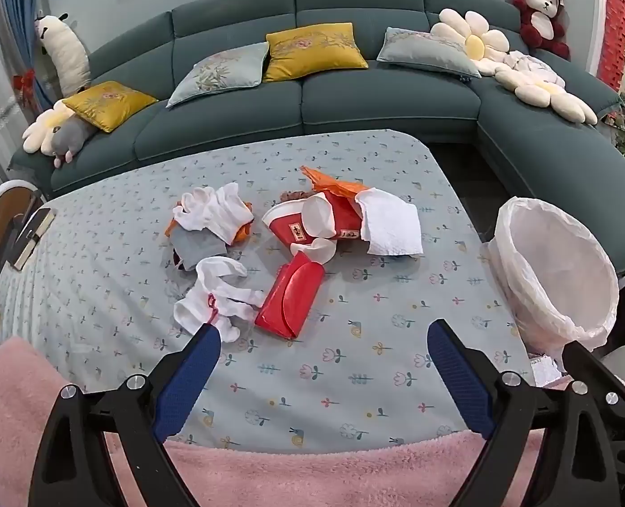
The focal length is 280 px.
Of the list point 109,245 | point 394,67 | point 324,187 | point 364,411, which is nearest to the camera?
point 364,411

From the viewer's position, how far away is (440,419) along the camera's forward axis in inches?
8.61

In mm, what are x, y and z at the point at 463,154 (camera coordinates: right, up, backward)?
(747, 491, -1159)

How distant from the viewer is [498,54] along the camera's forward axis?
3.092 feet

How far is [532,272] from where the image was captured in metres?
0.259

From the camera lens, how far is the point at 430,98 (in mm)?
821

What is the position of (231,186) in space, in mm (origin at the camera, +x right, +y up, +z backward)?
(-116, 95, -377)

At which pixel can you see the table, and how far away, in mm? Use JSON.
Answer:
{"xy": [364, 379], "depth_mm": 258}

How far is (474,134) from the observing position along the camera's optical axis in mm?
893

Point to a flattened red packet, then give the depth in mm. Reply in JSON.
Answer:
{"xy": [291, 297], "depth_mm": 292}

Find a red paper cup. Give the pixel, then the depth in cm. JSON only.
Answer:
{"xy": [300, 228], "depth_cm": 35.5}

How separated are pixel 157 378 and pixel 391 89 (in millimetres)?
1037

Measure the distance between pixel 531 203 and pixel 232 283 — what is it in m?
0.477

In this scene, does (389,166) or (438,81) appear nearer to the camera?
(389,166)

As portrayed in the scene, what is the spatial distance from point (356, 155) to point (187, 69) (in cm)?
127.6

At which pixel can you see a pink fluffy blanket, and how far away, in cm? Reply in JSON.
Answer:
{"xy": [321, 483], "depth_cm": 18.8}

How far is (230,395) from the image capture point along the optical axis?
0.845ft

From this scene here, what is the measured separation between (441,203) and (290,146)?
1.062 feet

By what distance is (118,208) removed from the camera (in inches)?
19.58

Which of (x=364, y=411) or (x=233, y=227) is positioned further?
(x=233, y=227)

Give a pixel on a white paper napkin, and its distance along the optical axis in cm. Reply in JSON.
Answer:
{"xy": [390, 222], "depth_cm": 32.4}

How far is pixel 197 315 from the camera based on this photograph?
307 millimetres

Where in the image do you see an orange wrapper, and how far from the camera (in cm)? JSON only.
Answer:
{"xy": [334, 185], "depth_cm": 35.0}
